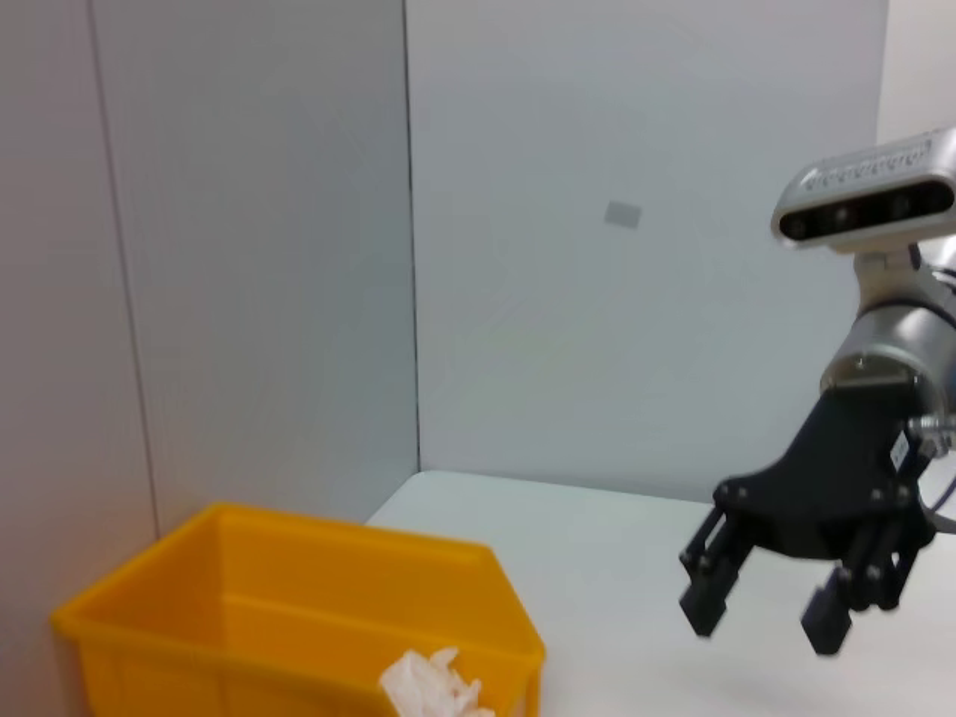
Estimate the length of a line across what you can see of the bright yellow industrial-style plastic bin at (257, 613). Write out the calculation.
Actual span ≈ 24.0 cm
Edges: (60, 610), (523, 610)
Span in pixels = 523 - 60 = 463 px
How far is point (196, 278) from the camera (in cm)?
54.1
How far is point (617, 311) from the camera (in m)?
0.839
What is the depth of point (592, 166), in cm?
80.7
